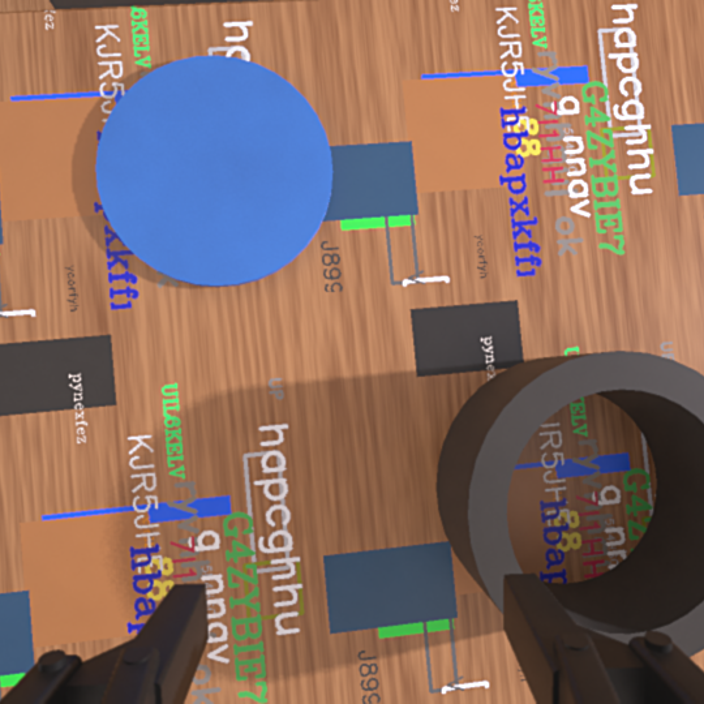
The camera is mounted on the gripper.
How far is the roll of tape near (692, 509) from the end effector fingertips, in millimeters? 143mm
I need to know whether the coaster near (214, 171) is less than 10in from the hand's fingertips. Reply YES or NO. YES
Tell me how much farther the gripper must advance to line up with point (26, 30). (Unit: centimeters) 11.4cm
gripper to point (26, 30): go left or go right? Left
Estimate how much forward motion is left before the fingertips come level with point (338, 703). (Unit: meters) 0.078m
